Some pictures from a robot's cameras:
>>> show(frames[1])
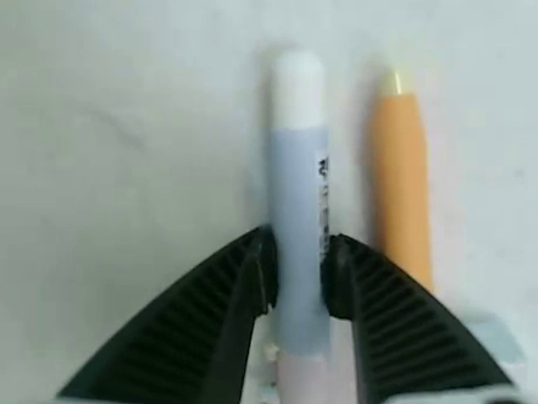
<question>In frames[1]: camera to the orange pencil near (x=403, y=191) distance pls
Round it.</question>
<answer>about 0.13 metres</answer>
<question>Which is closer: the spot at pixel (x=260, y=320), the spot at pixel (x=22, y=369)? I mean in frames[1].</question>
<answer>the spot at pixel (x=260, y=320)</answer>
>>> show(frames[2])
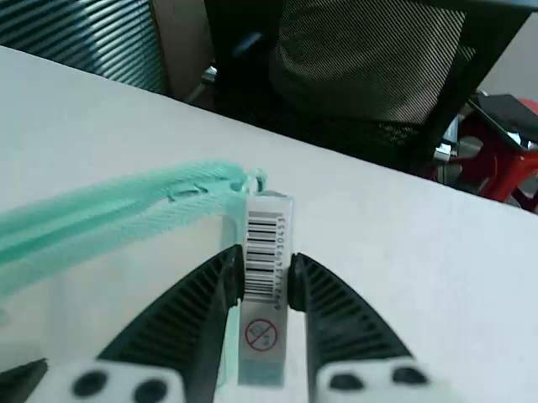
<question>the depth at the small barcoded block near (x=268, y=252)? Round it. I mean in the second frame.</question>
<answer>about 0.14 metres</answer>
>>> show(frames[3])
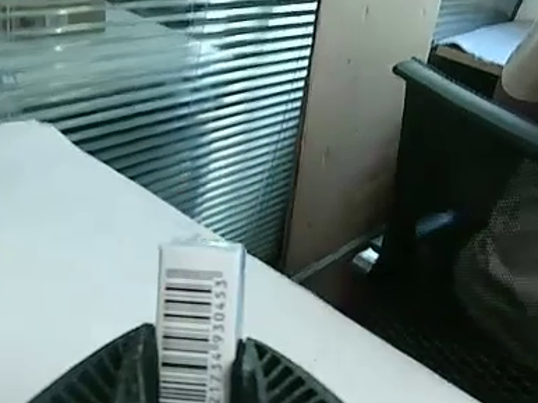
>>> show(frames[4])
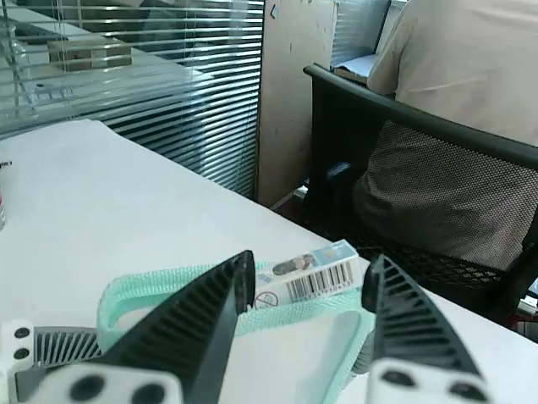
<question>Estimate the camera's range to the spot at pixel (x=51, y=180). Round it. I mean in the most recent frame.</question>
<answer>about 0.56 metres</answer>
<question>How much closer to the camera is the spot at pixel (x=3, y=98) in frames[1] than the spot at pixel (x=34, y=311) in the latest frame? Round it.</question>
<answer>0.24 metres</answer>
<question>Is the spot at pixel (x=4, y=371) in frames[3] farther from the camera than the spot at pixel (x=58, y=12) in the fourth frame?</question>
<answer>nope</answer>
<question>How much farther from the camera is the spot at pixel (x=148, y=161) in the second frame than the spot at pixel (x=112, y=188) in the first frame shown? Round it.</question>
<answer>0.29 metres</answer>
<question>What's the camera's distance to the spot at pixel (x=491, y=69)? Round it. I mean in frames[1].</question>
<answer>about 0.12 metres</answer>
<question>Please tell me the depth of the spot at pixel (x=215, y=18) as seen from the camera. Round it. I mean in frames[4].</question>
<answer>about 1.04 metres</answer>
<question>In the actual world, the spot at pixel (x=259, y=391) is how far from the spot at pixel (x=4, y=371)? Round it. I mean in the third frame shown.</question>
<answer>about 0.37 metres</answer>
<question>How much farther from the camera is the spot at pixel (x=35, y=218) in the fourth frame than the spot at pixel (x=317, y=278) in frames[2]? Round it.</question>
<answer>0.37 metres</answer>
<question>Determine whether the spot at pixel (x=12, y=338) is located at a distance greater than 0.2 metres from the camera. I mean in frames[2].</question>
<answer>yep</answer>
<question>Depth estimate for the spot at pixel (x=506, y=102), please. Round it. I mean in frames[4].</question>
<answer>about 0.68 metres</answer>
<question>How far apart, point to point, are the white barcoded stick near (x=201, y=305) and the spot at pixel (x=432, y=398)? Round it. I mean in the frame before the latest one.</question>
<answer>about 0.41 metres</answer>
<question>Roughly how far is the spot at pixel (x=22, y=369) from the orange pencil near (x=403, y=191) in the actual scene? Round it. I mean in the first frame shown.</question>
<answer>about 0.12 metres</answer>
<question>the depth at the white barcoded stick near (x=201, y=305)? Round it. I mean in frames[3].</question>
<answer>about 0.14 metres</answer>
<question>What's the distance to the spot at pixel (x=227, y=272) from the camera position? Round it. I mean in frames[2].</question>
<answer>about 0.12 metres</answer>
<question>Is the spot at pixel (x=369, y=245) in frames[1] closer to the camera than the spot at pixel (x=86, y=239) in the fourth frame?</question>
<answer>yep</answer>
